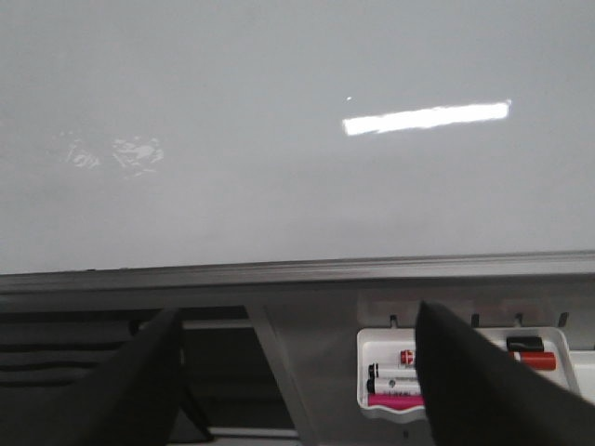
Can you tell how far the point at (201, 131) is from the camera (centimeters)?
Answer:
37.9 cm
Taking depth into account, what's the distance between the point at (471, 87) and the point at (43, 332) (centimeters)?
Answer:
52.8 cm
Can you tell how far the point at (471, 87) is from the camera (centimeters)?
Answer:
33.1 cm
Estimate depth: the point at (232, 86). Report lengths in centimeters.
Answer:
36.7 cm
How much more remote from the camera is the point at (43, 332) than the point at (537, 25) (centimeters)?
Answer:
22.5 cm
